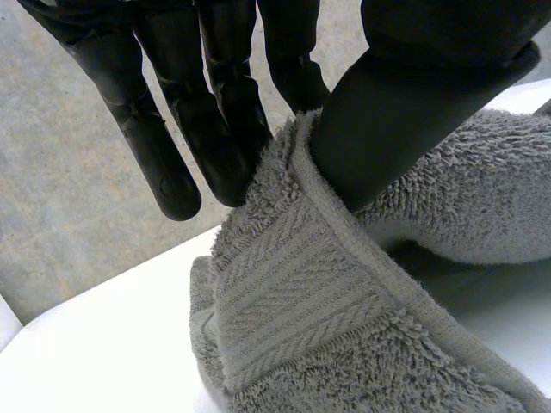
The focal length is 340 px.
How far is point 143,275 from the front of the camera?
62.5 cm

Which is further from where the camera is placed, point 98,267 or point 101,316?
point 98,267

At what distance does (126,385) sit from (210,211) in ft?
1.33

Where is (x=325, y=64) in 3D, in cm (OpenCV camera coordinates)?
(10.9, -32.4, 75.4)

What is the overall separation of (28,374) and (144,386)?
8.28 inches

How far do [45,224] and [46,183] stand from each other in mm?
75

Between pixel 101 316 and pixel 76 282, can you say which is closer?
pixel 101 316

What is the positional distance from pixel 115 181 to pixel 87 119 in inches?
4.83

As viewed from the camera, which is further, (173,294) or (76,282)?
(76,282)

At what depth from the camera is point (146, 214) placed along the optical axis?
2.214 ft

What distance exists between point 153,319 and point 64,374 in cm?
11.6

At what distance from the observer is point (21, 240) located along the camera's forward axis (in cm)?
61.2

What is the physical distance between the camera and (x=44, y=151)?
1.983ft

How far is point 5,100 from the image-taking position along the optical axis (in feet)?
1.89

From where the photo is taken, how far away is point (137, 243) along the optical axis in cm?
67.6

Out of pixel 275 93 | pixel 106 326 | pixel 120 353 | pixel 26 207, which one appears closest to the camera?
pixel 120 353

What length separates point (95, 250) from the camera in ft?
2.14

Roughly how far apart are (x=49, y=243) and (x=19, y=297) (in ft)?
0.37

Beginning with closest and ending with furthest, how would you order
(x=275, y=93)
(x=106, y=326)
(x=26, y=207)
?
(x=106, y=326)
(x=26, y=207)
(x=275, y=93)

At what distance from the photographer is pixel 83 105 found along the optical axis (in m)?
0.61

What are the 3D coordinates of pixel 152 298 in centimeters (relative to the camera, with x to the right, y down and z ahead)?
(-19.4, 14.0, 53.0)

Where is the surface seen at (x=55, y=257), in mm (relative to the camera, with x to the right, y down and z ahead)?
(-417, 92, 633)

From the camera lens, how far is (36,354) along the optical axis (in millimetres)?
480
